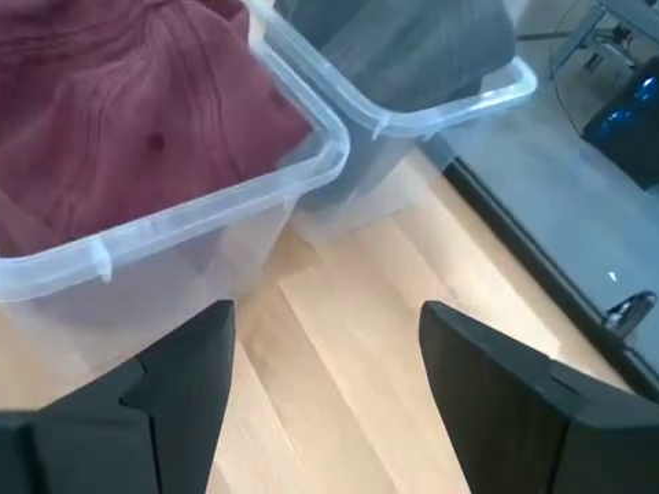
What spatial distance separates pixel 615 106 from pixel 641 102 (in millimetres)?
121

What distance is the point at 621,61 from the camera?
109.85 inches

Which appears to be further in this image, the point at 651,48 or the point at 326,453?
the point at 651,48

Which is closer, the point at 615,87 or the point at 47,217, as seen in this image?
the point at 47,217

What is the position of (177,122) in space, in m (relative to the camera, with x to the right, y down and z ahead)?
(-0.069, -0.056, 0.199)

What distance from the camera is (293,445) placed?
0.274 meters

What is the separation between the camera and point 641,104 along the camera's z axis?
2449mm

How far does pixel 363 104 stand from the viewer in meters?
0.248

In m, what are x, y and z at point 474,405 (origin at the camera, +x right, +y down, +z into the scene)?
(0.026, 0.029, 0.085)

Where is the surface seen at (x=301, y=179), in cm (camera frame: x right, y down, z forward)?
(-1.3, -3.1, 20.2)

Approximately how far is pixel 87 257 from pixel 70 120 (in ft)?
0.295

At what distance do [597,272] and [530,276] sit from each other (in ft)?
5.698

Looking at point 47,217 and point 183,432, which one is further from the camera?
point 47,217

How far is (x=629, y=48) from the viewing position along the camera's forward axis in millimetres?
2795

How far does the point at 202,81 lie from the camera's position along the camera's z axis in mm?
201

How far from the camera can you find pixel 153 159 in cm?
19.6

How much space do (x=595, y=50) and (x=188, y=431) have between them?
11.698 ft

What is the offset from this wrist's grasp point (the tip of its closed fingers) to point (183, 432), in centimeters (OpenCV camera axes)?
(-2.4, 1.0, -4.3)

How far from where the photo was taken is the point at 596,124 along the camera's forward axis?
2.624 m

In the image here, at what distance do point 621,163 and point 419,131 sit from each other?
2806mm

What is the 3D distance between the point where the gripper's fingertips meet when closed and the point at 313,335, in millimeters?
220

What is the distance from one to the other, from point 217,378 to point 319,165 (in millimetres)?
143

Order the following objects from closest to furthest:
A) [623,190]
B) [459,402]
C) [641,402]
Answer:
[641,402], [459,402], [623,190]

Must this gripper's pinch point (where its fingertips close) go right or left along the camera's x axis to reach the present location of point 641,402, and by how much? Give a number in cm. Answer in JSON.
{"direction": "right", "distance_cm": 4.1}

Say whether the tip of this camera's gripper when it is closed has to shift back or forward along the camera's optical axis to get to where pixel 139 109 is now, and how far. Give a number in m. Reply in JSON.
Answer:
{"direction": "forward", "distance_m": 0.079}

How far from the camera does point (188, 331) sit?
0.082 meters

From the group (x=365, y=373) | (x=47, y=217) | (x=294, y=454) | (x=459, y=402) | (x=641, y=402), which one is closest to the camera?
(x=641, y=402)
